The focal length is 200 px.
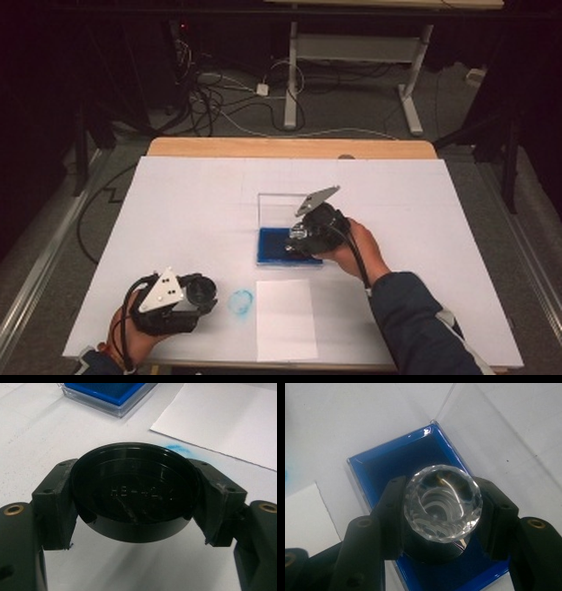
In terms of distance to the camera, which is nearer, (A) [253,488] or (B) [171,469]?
(B) [171,469]

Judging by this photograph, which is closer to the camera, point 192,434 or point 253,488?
point 253,488

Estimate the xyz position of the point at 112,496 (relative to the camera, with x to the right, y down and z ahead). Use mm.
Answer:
(-14, 5, 98)

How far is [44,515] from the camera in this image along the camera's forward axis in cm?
7.3

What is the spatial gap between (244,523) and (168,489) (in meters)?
0.037

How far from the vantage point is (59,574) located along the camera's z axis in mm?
122

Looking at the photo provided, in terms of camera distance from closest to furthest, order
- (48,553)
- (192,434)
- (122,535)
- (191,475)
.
(122,535), (191,475), (48,553), (192,434)

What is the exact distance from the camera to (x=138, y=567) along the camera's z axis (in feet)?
0.408

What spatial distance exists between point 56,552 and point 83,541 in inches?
0.77

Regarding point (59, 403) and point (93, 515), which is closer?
point (93, 515)

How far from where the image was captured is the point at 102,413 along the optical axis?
20.8 centimetres

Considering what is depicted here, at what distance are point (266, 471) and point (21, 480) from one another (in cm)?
20.3

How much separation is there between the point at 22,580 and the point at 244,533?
7.5 centimetres

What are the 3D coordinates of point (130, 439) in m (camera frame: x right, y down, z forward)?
(-0.008, -0.045, 0.186)

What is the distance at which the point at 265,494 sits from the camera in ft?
0.494

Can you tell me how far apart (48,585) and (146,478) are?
0.298 feet

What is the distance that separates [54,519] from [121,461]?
52mm

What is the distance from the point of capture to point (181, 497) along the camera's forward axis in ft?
0.318

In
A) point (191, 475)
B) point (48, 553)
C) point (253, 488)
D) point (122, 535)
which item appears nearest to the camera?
point (122, 535)

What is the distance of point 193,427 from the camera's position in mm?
190

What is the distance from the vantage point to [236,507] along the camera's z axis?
0.079m

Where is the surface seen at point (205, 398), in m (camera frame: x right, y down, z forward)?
(0.071, -0.094, 0.214)

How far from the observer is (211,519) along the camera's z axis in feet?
0.279
